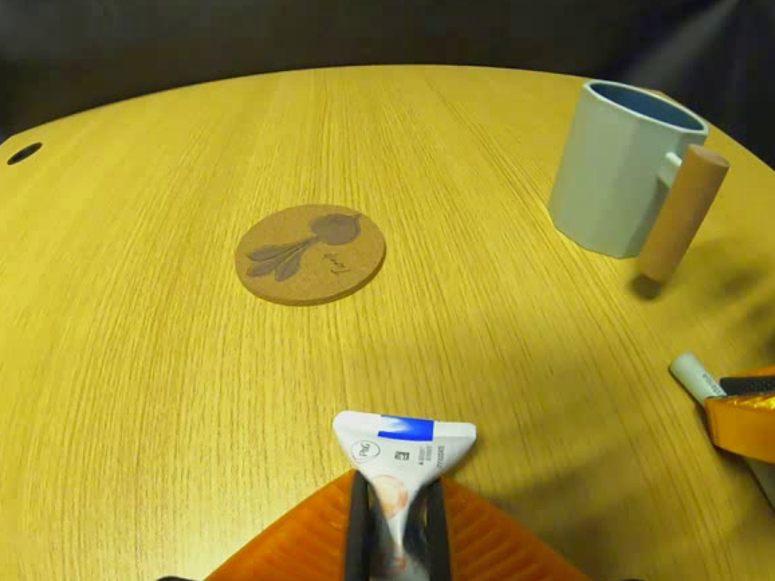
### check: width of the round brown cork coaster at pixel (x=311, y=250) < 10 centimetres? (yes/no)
Yes

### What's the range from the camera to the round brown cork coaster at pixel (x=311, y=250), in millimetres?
~217 millimetres

